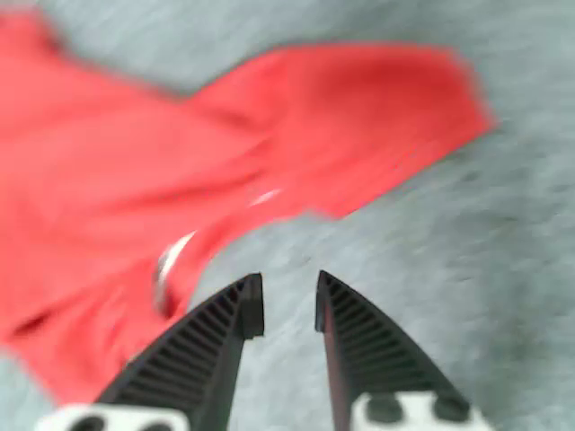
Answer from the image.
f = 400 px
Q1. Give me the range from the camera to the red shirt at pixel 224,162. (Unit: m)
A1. 0.237 metres

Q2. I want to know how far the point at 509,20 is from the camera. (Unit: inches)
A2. 8.3 inches

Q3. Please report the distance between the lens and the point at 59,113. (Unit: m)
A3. 0.228 metres

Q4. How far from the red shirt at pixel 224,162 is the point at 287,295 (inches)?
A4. 3.6 inches

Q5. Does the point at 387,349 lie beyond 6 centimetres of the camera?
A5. yes

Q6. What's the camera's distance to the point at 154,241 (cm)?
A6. 24.5 centimetres

